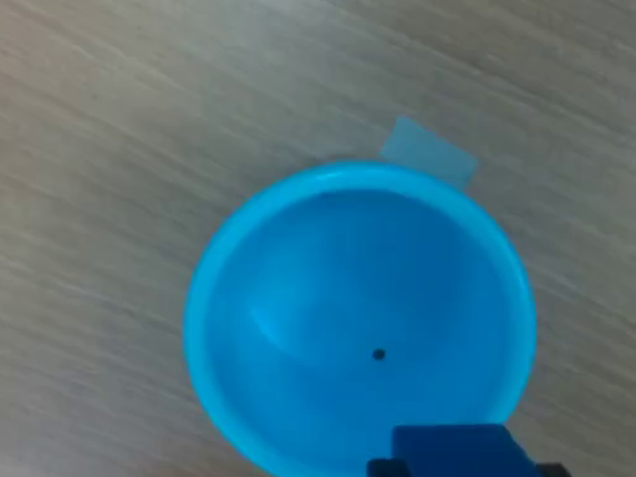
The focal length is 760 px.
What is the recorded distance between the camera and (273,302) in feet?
0.938

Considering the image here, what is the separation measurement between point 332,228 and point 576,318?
9.9cm

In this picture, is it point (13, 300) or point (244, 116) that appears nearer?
point (244, 116)

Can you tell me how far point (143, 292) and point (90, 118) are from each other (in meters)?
0.068

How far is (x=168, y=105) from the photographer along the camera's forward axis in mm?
275

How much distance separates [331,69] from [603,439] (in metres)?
0.179

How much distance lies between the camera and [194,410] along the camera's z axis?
304 millimetres

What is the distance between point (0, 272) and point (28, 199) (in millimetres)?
31

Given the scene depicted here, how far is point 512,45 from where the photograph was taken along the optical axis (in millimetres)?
266

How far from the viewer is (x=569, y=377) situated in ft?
0.972

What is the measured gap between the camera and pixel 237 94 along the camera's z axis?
273 millimetres

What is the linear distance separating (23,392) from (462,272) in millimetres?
179

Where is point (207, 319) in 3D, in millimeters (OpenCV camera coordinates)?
(-32, 24, 221)

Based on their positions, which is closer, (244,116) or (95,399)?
(244,116)

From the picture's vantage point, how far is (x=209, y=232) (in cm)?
28.6

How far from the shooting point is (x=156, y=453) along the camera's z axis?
1.015 ft

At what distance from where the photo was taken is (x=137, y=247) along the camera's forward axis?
11.36 inches

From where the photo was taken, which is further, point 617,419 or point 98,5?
point 617,419

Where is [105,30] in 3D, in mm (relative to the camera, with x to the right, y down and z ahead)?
(-75, -73, 269)

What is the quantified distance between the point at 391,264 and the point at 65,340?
0.429 feet

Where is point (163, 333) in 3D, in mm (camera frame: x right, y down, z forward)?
(-60, 37, 297)
